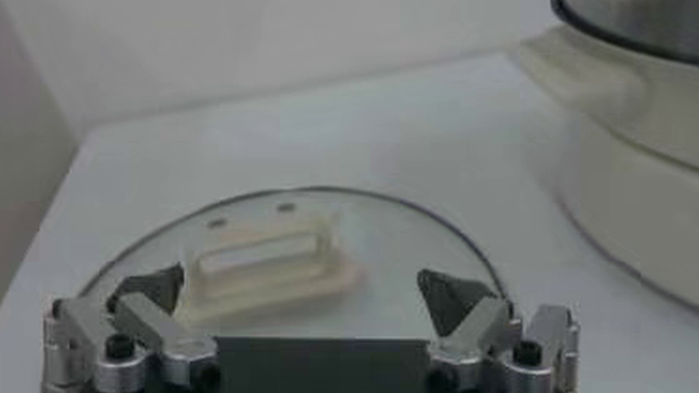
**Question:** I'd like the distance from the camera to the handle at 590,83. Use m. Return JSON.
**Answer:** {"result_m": 0.312}

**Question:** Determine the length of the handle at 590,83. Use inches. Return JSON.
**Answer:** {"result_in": 2.9}

